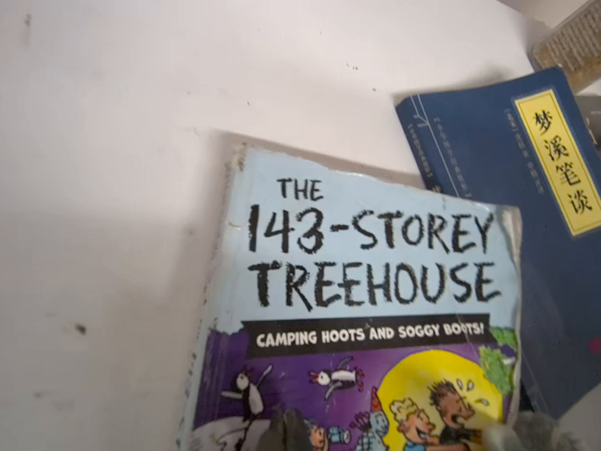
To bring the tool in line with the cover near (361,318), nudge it right.
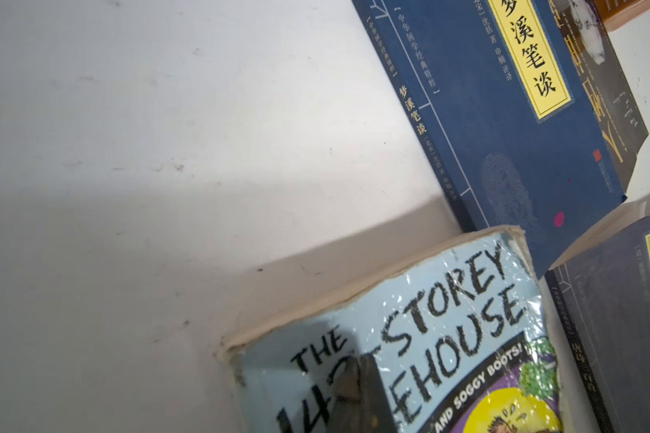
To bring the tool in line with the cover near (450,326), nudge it right.
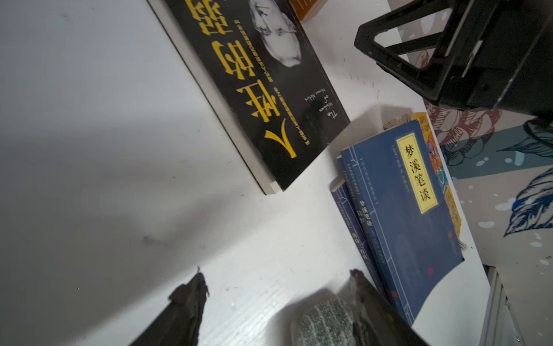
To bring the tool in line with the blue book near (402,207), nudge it right.
